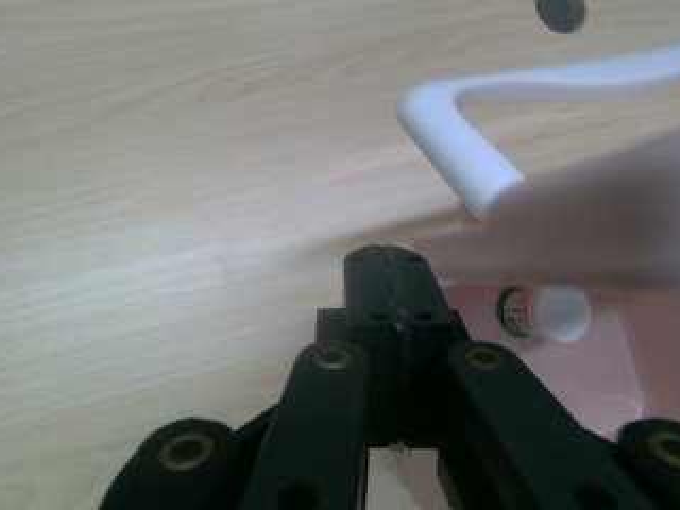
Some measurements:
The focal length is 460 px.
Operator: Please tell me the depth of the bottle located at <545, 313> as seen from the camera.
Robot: About 30.3 cm
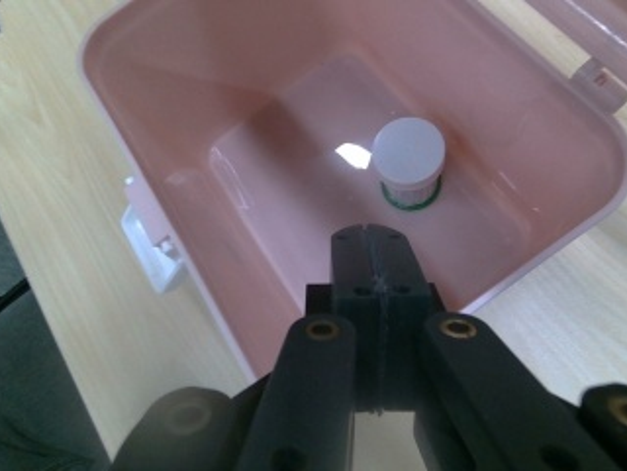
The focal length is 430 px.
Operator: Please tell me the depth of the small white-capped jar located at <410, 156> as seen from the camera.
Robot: About 23.4 cm
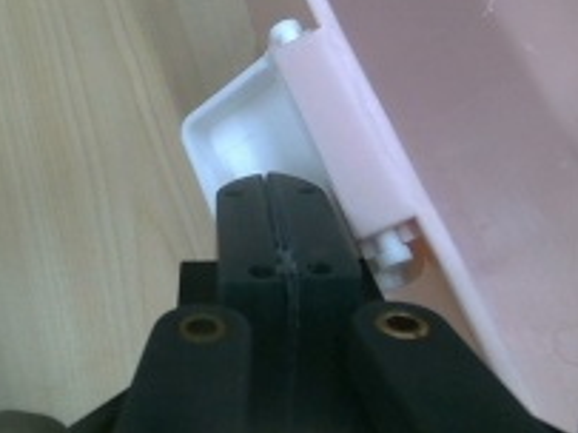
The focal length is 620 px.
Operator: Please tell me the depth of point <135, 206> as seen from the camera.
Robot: About 22.5 cm
